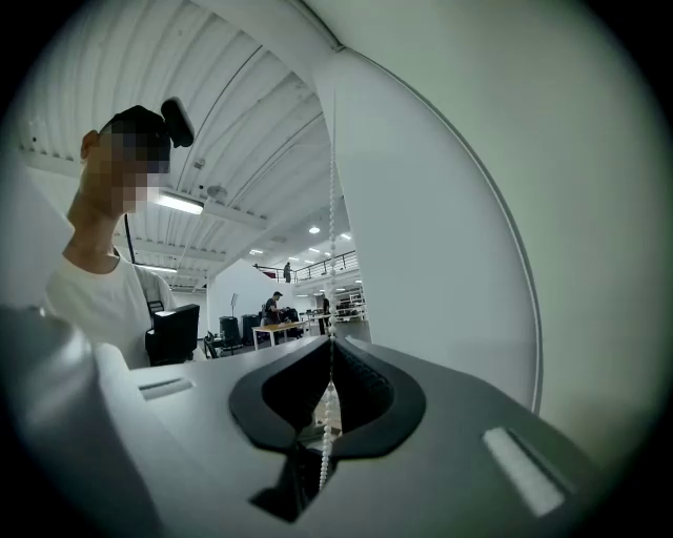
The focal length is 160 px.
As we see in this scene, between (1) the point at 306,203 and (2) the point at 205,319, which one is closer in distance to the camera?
(1) the point at 306,203

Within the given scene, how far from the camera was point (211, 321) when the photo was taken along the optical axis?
3.44 metres

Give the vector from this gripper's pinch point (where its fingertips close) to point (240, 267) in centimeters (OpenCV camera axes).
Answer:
(-270.3, 8.9, 400.0)

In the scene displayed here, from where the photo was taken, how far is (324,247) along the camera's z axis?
157.01 inches

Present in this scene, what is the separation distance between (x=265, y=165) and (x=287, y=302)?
3785 millimetres

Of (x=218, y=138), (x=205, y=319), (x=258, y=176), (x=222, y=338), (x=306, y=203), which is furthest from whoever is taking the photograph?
(x=205, y=319)

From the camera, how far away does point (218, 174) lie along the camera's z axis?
132.9 cm

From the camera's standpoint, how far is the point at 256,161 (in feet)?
4.34

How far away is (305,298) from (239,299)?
188.7 centimetres

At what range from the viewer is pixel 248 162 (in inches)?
51.43

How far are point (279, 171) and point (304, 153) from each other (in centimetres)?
34.8

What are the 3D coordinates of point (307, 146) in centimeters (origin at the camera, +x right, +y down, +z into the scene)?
(-26.6, -109.7, 129.3)

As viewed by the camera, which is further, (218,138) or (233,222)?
(233,222)

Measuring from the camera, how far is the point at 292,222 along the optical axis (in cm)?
215.5

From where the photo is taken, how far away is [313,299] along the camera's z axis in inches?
172.65

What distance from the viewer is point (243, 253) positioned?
2799 millimetres

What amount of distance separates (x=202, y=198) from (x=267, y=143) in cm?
114.0

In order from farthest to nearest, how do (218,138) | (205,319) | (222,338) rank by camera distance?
(205,319) > (222,338) > (218,138)

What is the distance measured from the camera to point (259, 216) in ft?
7.24

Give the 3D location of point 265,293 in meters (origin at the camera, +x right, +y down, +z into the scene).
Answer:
(-2.068, 0.922, 4.399)

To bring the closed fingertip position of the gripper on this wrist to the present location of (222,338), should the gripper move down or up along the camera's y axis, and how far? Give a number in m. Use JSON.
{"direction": "down", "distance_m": 1.690}

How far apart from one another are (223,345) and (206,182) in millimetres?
3192

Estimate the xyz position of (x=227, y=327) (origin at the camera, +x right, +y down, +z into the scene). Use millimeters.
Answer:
(-2763, 1663, 3431)

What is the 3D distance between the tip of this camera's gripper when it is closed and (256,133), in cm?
163.6

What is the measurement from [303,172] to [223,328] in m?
3.98

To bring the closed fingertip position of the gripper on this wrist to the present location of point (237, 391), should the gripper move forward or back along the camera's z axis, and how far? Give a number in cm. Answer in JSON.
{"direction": "back", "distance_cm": 6.1}

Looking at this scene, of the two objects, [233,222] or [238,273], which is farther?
[238,273]
